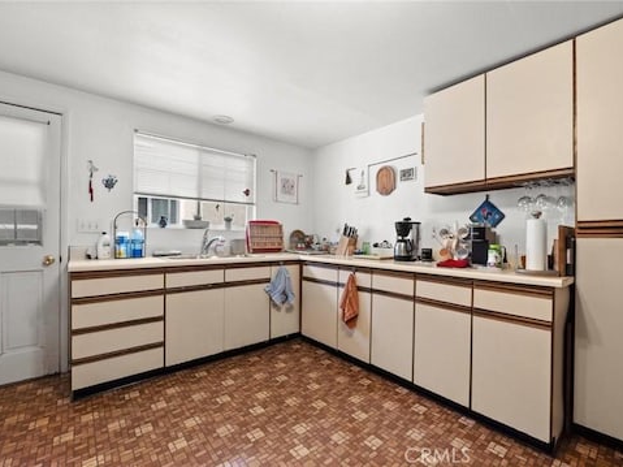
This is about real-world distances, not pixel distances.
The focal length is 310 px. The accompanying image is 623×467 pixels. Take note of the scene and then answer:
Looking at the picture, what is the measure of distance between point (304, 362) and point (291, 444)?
1107 millimetres

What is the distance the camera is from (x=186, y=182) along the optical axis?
11.4ft

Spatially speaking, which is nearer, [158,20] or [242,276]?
[158,20]

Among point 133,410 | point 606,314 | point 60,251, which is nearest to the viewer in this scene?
point 606,314

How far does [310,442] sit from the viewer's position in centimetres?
177

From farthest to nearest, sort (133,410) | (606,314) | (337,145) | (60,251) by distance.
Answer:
(337,145) > (60,251) > (133,410) > (606,314)

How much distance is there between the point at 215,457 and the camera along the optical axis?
1.67 meters

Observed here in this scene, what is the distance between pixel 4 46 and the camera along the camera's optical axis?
2.17m

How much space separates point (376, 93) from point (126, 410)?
9.92 feet

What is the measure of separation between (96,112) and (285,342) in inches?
112

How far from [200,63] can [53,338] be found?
2.52 meters

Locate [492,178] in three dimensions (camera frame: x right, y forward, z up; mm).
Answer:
(1305, 2152, 393)

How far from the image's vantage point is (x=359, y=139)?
3.77 meters

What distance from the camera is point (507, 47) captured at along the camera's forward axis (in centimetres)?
194

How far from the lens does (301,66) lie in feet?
7.43

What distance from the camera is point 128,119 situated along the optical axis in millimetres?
3042

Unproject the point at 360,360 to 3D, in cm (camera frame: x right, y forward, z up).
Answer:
(45, 272, -113)

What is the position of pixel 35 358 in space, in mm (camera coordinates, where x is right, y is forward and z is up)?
(-2214, 2632, -1008)

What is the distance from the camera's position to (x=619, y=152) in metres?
1.61

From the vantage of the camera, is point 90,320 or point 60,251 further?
point 60,251

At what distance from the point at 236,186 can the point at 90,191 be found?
4.70 feet

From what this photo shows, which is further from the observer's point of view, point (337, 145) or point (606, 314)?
point (337, 145)

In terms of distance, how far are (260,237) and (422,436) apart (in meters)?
2.60
